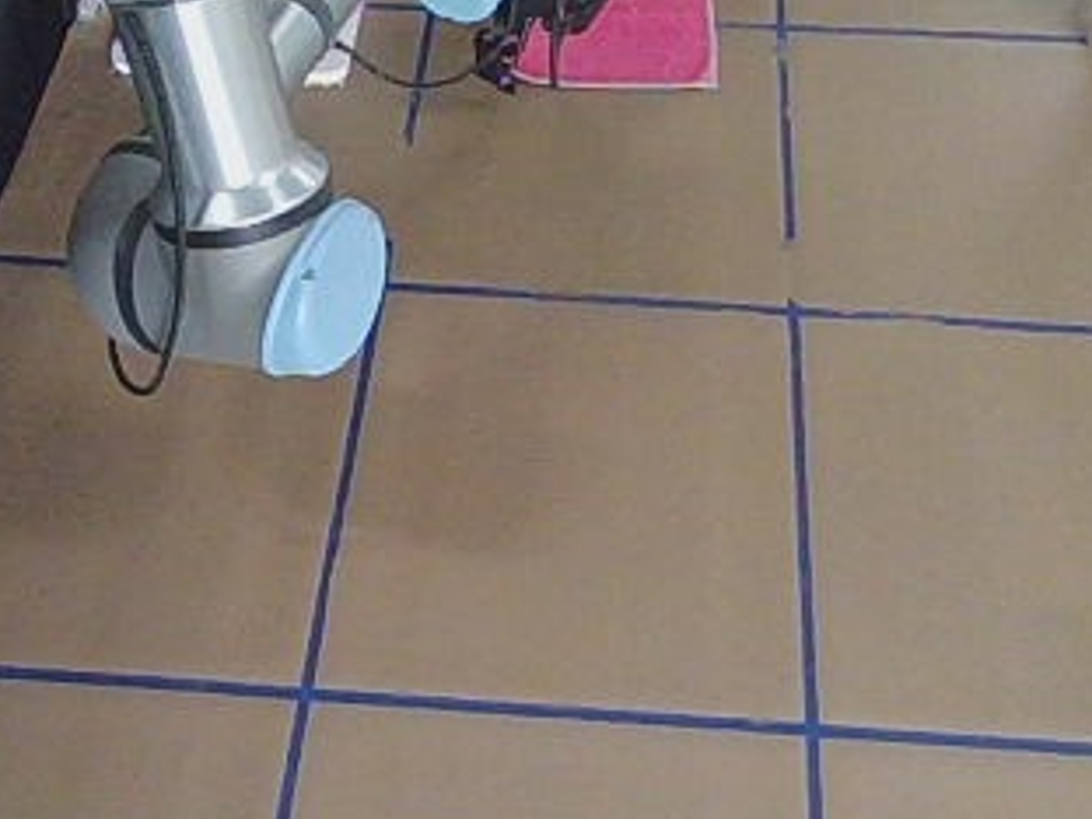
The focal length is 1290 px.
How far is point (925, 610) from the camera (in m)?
1.065
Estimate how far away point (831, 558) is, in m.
1.091
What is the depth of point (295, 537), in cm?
110.3
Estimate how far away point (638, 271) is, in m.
1.266
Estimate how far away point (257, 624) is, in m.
1.057
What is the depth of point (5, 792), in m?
0.979
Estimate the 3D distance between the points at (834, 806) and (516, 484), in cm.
36.5
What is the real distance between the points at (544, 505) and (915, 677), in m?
0.334
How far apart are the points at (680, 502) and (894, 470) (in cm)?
19.3
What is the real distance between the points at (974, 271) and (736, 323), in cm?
24.6
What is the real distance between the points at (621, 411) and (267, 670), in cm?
37.8
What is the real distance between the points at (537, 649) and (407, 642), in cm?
10.5
